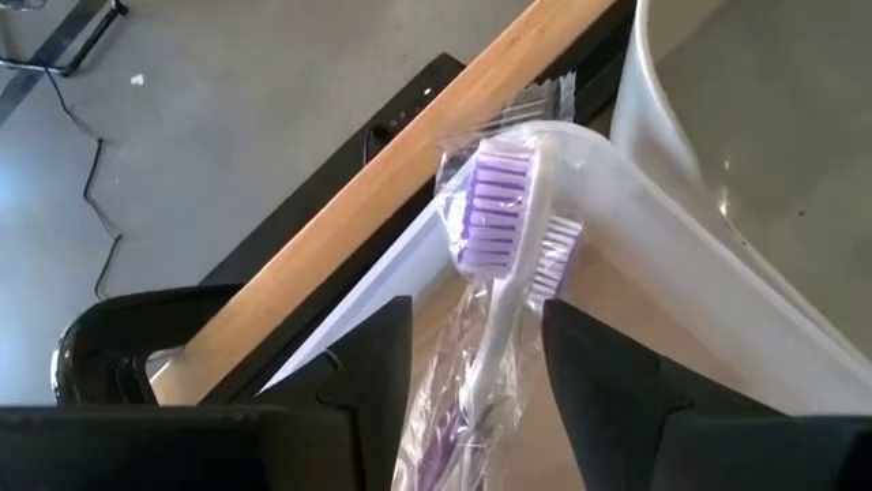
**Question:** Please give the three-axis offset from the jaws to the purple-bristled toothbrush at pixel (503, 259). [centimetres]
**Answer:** right by 0.3 cm, up by 2.3 cm, back by 1.3 cm

